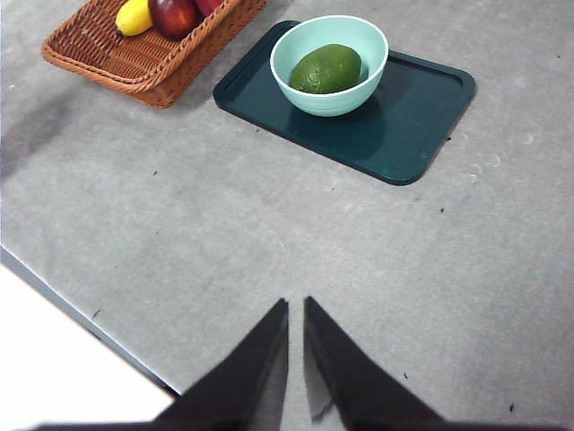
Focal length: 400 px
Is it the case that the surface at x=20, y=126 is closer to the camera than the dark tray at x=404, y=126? no
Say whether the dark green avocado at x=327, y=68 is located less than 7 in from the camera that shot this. no
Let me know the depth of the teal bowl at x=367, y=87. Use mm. 393
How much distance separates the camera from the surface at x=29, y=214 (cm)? 43.9
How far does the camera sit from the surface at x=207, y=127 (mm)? 467
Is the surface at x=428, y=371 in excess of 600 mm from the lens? no
